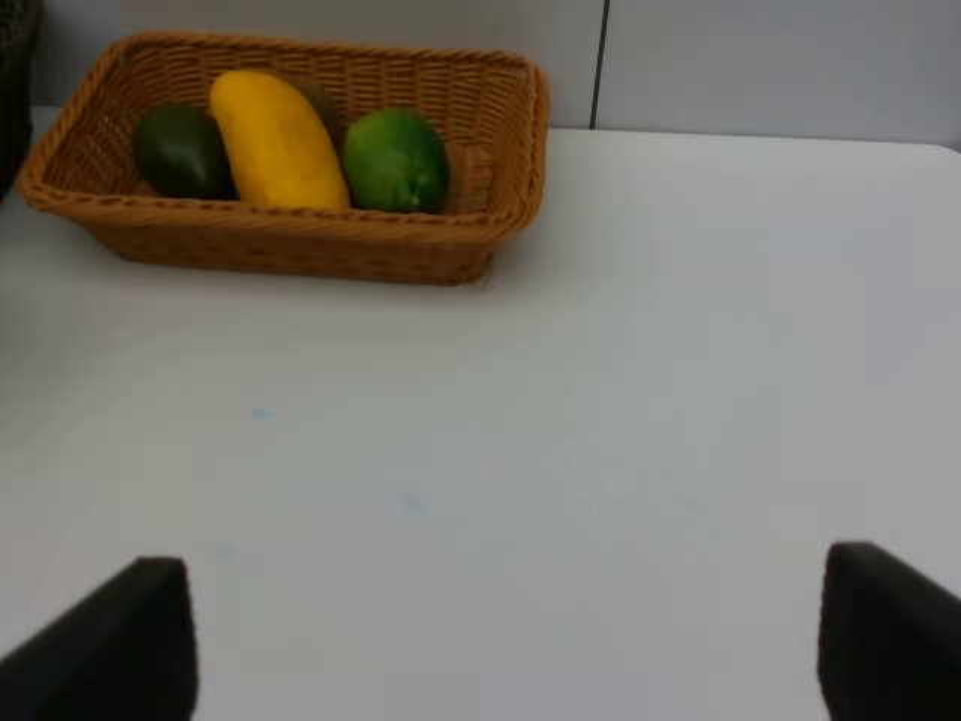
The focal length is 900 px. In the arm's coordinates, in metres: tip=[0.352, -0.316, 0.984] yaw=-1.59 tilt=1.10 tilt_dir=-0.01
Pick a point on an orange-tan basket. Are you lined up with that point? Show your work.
Orange-tan basket: pixel (302, 248)
Going straight down, the gripper lands: below the image
Offset right in the image: about -0.105 m
Offset up in the image: about 0.331 m
Image right, in the arm's axes = (cos(yaw), sin(yaw)) = (cos(-1.59), sin(-1.59)) = (-0.019, -1.000)
Image up, in the arm's axes = (-sin(yaw), cos(yaw)) = (1.000, -0.019)
Move = offset right * image right + offset up * image up = -0.105 * (-0.019, -1.000) + 0.331 * (1.000, -0.019) = (0.333, 0.099) m
Target = tip + move = (0.352, -0.316) + (0.333, 0.099) = (0.685, -0.217) m
Distance to move = sqrt(0.333^2 + 0.099^2) = 0.347 m
Lined up (within 0.02 m)? 0.347 >= 0.02, so no
